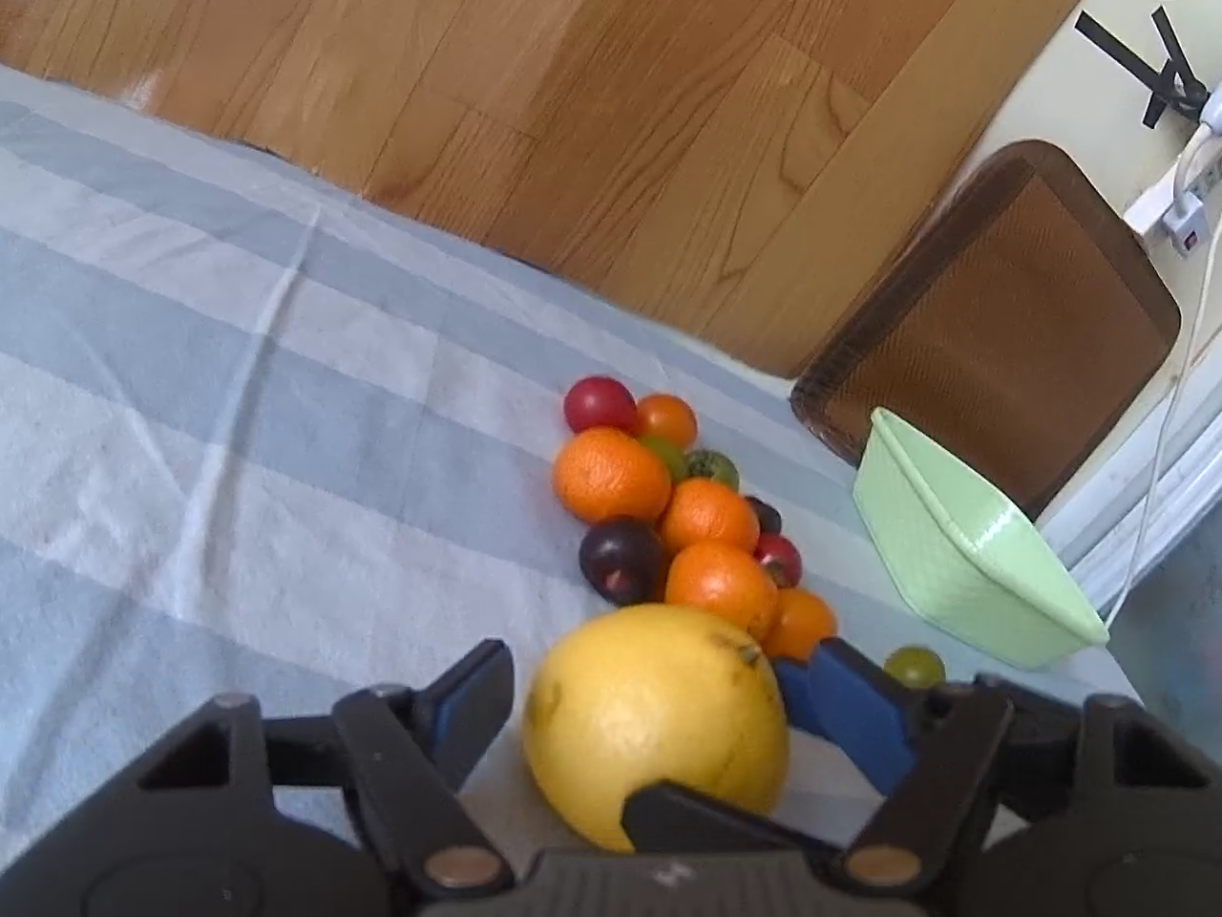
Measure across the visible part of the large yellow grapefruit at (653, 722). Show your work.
Actual size ≈ 5.9 cm
Endpoints: (523, 757), (779, 689)
Apparent size = √((779 − 523)² + (757 − 689)²) = 265 px
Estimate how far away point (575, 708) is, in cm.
14.1
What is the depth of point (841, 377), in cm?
56.4
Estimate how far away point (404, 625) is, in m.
0.172
